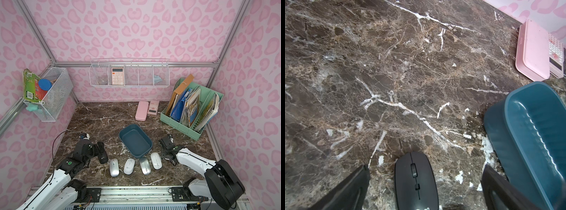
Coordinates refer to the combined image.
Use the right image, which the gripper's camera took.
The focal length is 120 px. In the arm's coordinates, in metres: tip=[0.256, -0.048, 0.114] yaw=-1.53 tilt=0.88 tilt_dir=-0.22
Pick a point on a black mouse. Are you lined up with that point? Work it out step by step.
Black mouse: at (417, 181)
Where the gripper would land if it went straight down: (407, 163)
Offset right in the image ≈ 0.013 m
Offset up in the image ≈ -0.022 m
Image right, in the arm's axes = (cos(yaw), sin(yaw)) = (cos(-1.53), sin(-1.53)) = (0.041, -0.999)
Image up, in the arm's axes = (-sin(yaw), cos(yaw)) = (0.999, 0.041)
Move = offset right · image right + offset up · image up = 0.013 · (0.041, -0.999) + (-0.022) · (0.999, 0.041) = (-0.021, -0.014) m
Target = tip + move = (0.256, -0.048) + (-0.021, -0.014) = (0.235, -0.062) m
Length of the move = √((-0.021)² + (-0.014)²) = 0.025 m
Lined up (within 0.02 m)? 0.025 ≥ 0.02, so no
